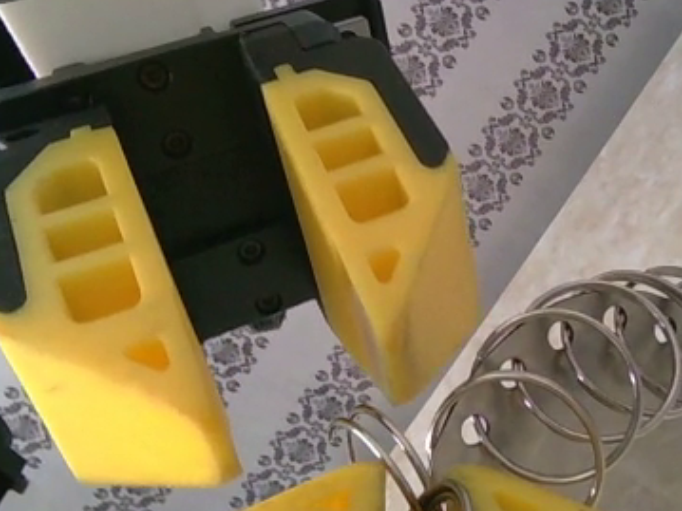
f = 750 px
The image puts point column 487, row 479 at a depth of 8.5 cm.
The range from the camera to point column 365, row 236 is 11.7 cm.
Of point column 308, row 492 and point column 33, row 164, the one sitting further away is point column 33, row 164.
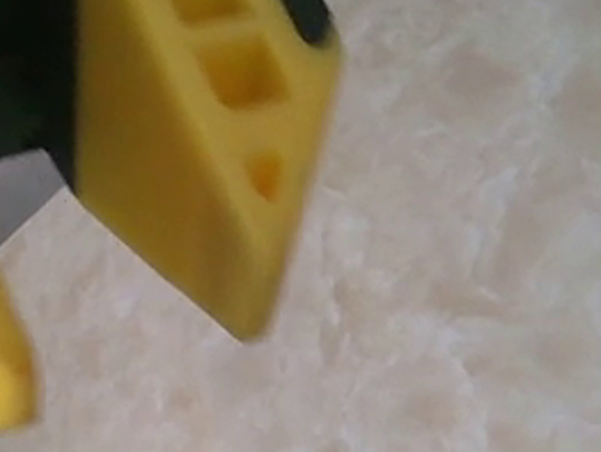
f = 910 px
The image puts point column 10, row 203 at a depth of 75.9 cm.
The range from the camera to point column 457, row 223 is 47.8 cm.
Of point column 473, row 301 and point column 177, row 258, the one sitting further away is point column 473, row 301.
